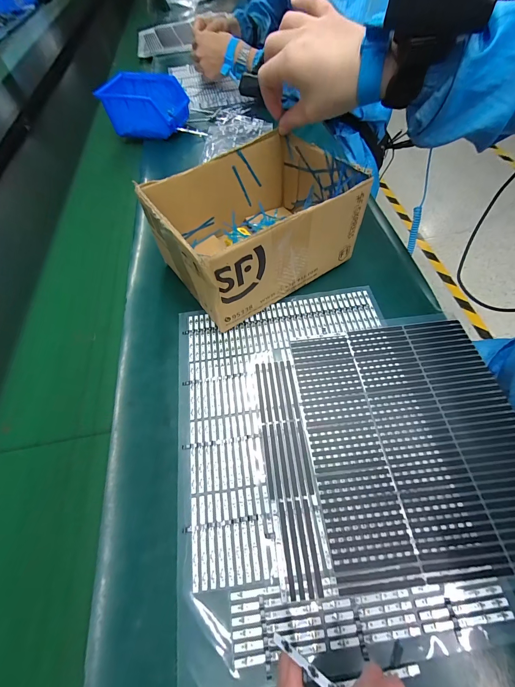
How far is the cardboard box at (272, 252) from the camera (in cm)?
32.6
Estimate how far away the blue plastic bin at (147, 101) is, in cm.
55.6
